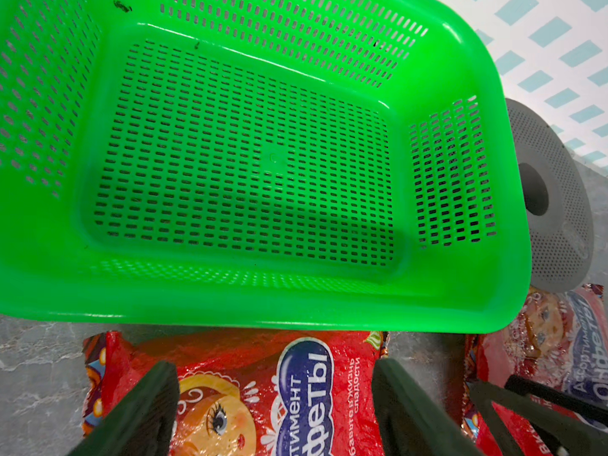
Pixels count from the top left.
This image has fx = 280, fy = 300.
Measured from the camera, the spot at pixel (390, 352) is 28.5 centimeters away.
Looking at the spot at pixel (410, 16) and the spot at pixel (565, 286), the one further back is the spot at pixel (565, 286).
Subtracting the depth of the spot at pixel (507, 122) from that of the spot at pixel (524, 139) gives 6.4 centimeters.
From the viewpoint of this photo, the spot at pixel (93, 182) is 19.6 centimeters away.
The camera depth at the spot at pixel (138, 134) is 21.7 centimeters.
